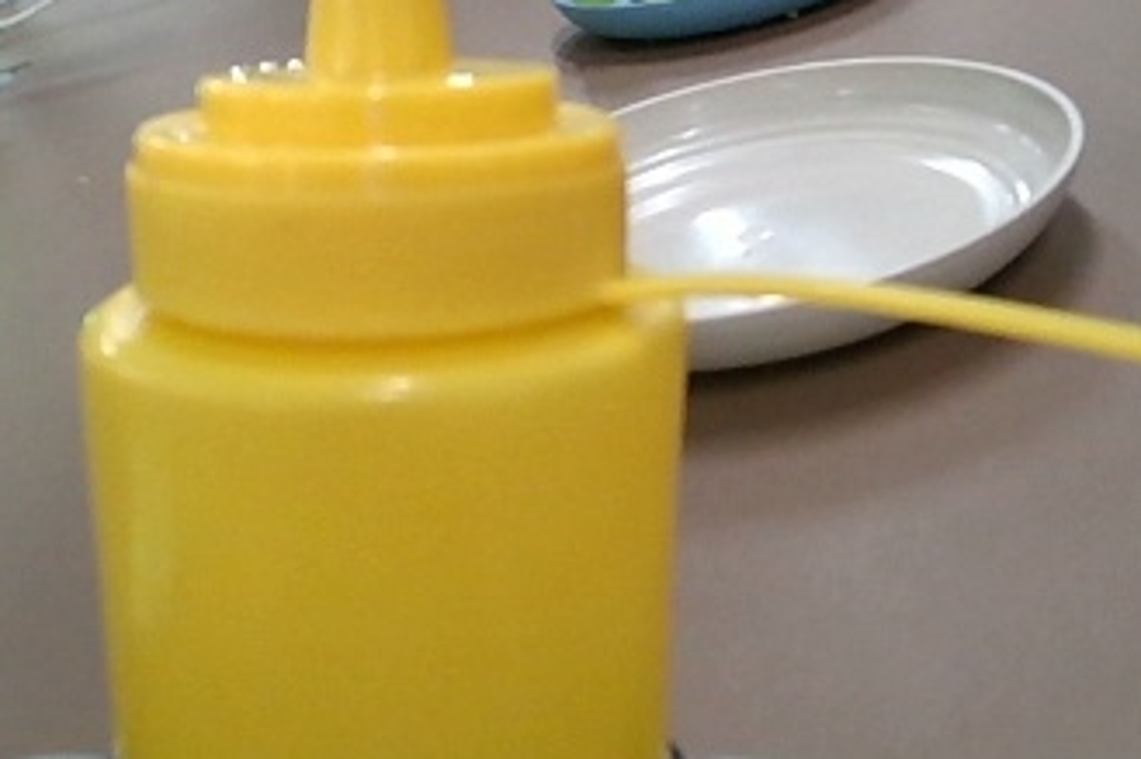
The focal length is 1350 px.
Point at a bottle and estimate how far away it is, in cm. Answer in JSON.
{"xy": [386, 521], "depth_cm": 8.9}
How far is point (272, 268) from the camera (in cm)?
9.1
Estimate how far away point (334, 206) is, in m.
0.090
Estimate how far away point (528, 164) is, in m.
0.092
